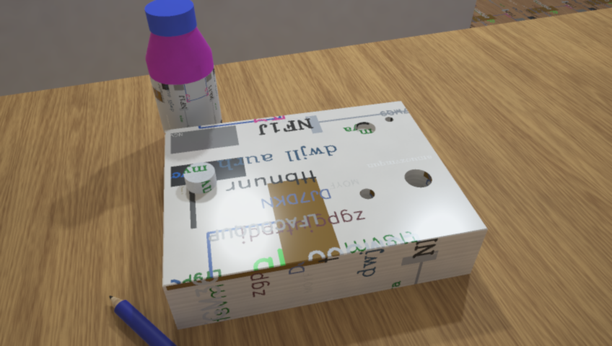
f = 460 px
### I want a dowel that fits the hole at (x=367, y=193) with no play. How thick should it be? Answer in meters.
About 0.009 metres.

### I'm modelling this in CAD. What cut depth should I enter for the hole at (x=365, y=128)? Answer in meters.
About 0.004 metres.

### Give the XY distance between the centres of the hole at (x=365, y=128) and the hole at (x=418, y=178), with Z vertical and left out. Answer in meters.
About 0.056 metres.

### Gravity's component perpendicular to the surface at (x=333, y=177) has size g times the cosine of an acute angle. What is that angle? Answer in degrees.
About 0°.

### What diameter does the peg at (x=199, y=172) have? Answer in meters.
About 0.017 metres.

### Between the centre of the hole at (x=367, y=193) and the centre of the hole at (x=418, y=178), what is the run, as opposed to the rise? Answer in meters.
About 0.034 metres.

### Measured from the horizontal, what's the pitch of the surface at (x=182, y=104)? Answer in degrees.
About 90°.

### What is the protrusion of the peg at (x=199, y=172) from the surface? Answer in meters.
About 0.009 metres.

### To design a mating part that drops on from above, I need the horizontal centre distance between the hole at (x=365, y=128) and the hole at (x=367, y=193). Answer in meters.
About 0.063 metres.

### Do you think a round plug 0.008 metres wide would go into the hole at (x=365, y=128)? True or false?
True.

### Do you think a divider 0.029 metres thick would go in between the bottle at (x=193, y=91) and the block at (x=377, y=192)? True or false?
False.

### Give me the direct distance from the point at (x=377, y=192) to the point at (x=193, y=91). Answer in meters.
About 0.141 metres.

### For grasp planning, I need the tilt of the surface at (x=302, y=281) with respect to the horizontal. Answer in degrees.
About 90°.

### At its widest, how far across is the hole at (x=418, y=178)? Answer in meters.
About 0.016 metres.

